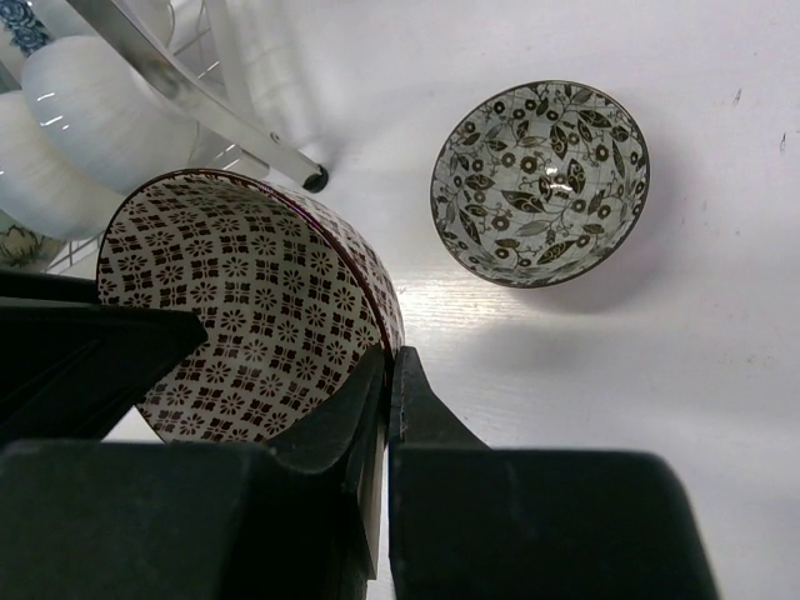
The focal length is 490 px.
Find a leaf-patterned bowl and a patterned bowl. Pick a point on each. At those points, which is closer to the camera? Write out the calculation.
Leaf-patterned bowl: pixel (540, 184), depth ≈ 31.1 cm
Patterned bowl: pixel (290, 293), depth ≈ 19.5 cm
Compare the depths: 19.5 < 31.1
Closer: patterned bowl
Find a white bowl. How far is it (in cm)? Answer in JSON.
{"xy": [45, 194], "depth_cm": 35.3}
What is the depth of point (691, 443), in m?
0.27
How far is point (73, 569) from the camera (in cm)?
3.0
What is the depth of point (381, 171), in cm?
37.3
